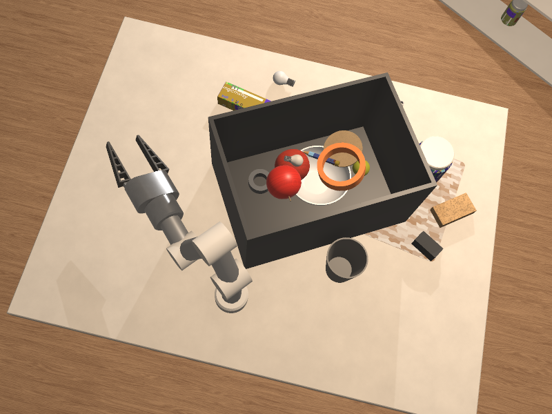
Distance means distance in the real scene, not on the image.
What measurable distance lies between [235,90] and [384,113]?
1.168 feet

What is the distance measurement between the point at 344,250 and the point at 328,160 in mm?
197

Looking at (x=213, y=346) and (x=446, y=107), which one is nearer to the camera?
(x=213, y=346)

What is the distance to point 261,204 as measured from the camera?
1.311 m

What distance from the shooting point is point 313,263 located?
127.7 centimetres

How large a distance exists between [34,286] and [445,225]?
901 mm

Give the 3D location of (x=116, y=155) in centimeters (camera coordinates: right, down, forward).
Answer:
(-32.1, -10.3, 117.4)

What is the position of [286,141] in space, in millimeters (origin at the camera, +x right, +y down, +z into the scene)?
(24, -149, 1339)

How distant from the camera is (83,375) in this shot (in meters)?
1.901

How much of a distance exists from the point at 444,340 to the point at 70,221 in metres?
0.844

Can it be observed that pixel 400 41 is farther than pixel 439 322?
Yes

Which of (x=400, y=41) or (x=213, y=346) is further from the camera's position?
(x=400, y=41)

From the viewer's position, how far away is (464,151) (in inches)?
55.03

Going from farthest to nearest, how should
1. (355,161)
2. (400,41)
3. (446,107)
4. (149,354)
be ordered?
(400,41), (149,354), (446,107), (355,161)

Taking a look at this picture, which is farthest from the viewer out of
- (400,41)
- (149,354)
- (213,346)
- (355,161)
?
(400,41)

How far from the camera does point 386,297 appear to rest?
126.3 cm

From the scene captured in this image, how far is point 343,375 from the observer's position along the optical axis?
1.201 m

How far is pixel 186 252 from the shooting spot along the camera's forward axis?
41.95 inches

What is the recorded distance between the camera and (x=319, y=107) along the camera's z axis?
1229 millimetres

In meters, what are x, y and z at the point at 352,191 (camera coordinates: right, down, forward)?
(0.174, -0.036, 1.338)

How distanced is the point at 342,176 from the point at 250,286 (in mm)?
324

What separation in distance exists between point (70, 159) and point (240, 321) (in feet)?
1.740

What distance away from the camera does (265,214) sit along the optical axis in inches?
51.33
